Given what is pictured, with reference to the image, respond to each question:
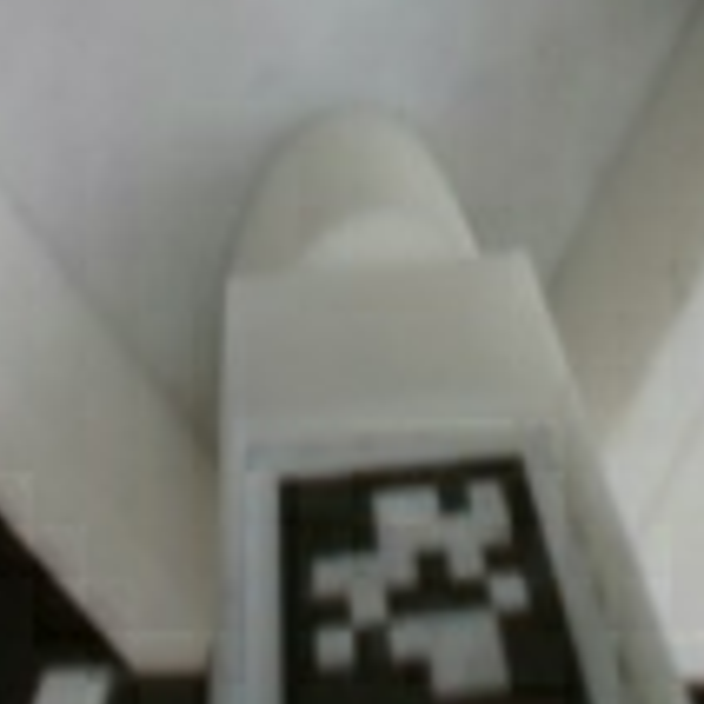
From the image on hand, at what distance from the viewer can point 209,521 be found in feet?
0.413

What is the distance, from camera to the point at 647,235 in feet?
0.398

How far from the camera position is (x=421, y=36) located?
129 mm

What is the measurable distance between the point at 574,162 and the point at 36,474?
6.9cm

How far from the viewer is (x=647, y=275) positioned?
0.387 feet

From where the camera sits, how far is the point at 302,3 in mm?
126

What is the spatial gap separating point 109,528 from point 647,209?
65 millimetres

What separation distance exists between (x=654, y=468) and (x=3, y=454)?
2.71 inches

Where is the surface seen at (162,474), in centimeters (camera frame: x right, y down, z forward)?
(-2.2, 0.8, 12.4)

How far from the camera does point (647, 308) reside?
116 millimetres

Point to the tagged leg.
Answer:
[408, 461]

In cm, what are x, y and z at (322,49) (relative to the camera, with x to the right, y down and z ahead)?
(-0.4, -2.1, 12.7)

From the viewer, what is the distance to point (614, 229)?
128 millimetres

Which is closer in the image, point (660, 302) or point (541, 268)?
point (660, 302)

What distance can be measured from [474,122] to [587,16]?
16mm

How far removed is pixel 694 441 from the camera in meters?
0.114
